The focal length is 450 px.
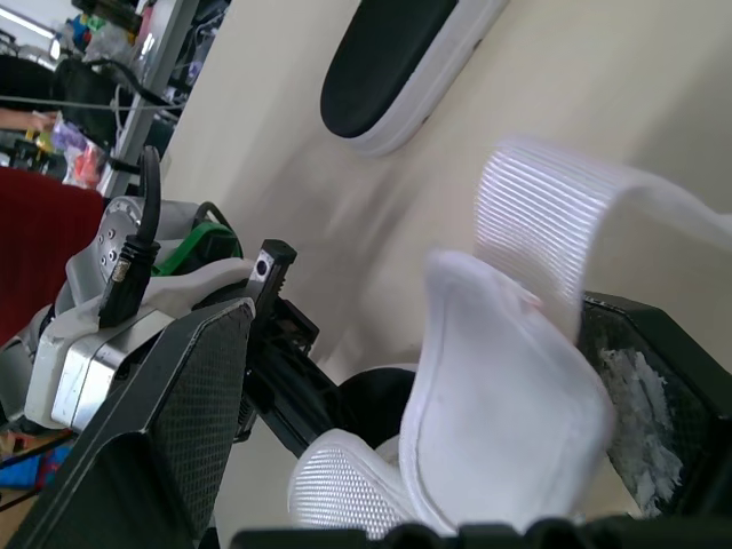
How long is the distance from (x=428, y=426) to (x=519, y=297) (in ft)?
0.140

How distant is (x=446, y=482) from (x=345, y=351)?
0.481 feet

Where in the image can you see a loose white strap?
(503, 389)

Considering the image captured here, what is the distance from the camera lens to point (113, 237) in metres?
0.246

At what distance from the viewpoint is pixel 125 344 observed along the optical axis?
0.157 metres

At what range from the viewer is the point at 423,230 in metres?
0.223

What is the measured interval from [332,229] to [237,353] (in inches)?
7.62

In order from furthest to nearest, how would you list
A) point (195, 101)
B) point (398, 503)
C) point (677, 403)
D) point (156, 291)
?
point (195, 101), point (156, 291), point (398, 503), point (677, 403)

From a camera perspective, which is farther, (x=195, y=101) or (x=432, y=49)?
(x=195, y=101)

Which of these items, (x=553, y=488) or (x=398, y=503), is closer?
(x=553, y=488)

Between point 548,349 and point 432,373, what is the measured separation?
0.105ft

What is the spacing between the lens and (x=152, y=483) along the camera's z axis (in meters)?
0.062

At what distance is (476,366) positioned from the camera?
3.69 inches

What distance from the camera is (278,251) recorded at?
182 mm

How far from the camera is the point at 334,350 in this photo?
25.4cm

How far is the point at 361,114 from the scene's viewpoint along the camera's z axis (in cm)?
24.2

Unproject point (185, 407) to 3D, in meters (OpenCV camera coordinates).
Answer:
(-0.027, 0.019, 0.068)

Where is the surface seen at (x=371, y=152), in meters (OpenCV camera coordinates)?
(0.003, -0.072, 0.255)
